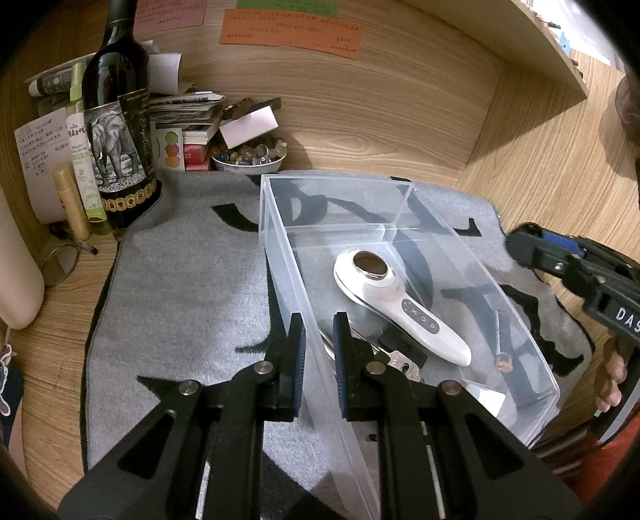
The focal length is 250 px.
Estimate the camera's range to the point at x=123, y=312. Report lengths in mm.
155
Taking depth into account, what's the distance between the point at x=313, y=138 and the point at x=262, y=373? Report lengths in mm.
387
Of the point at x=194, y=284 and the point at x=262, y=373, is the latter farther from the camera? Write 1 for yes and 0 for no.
0
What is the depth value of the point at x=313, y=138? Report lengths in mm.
378
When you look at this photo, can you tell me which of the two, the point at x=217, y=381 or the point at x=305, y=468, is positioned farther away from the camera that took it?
point at x=217, y=381
